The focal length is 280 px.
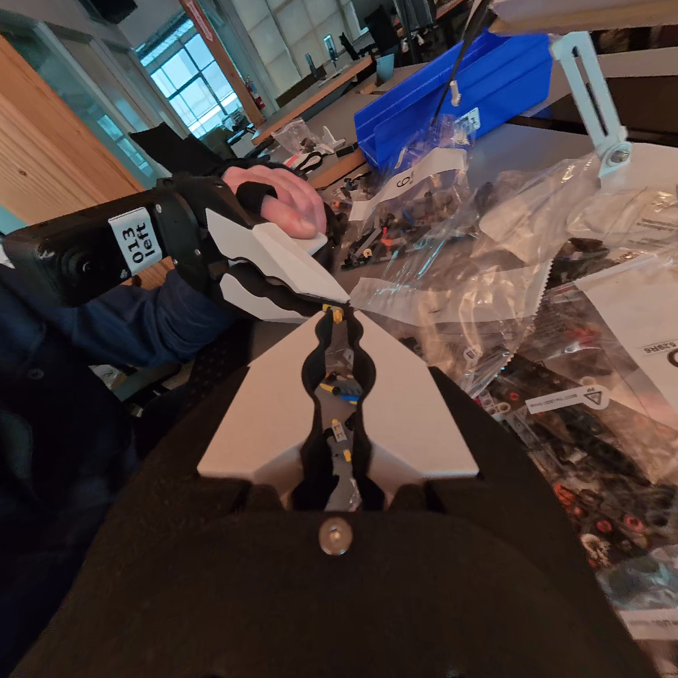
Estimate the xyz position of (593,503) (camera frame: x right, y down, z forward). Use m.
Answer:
(0.125, 0.081, 0.140)

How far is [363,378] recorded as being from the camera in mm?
105

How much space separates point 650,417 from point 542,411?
0.143ft

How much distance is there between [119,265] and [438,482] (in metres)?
0.225

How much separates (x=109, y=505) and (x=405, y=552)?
434 mm

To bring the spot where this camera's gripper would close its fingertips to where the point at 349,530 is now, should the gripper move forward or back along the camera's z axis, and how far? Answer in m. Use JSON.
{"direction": "back", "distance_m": 0.101}

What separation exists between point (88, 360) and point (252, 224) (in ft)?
1.323

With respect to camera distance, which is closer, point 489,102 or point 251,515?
point 251,515

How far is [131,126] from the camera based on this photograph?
3559mm

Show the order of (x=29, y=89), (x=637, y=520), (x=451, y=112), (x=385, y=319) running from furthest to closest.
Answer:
1. (x=29, y=89)
2. (x=451, y=112)
3. (x=385, y=319)
4. (x=637, y=520)

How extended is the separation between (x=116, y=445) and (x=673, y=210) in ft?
1.978

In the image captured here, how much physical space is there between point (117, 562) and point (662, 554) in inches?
7.45

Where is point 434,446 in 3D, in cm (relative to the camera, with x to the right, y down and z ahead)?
(2.3, 2.6, 6.9)

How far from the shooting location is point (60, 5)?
304.2 centimetres

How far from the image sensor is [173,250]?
0.699 feet

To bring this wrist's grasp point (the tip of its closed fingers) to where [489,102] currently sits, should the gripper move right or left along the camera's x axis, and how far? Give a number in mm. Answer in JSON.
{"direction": "right", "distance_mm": 236}

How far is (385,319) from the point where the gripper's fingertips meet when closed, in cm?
15.9

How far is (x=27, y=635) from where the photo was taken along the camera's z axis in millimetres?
255

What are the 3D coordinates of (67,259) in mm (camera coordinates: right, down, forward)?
(-151, -44, 158)

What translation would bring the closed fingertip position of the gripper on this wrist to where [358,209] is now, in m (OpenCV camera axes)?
(0.031, -0.193, 0.305)

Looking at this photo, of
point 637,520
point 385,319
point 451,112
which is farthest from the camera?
point 451,112

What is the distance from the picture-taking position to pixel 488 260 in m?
0.213

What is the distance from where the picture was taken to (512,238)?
227 millimetres

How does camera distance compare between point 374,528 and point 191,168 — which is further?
point 191,168

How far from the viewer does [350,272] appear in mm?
410

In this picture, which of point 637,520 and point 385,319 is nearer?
point 637,520

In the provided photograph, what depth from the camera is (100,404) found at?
38.3 centimetres
